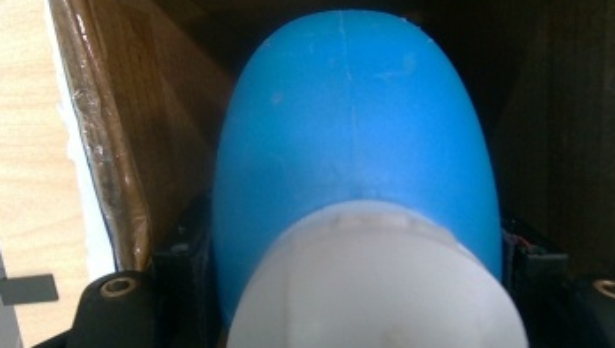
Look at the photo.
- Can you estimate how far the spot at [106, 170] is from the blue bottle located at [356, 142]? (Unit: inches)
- About 1.8 inches, straight-line.
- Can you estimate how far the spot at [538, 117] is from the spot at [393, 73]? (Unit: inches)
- About 1.9 inches, straight-line.
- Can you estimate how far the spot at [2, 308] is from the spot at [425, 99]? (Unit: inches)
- About 55.0 inches, straight-line.
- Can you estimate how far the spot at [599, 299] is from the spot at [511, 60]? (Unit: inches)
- About 2.9 inches, straight-line.
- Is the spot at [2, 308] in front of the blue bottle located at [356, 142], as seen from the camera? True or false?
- false
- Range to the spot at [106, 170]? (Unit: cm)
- Looks like 6.6 centimetres.
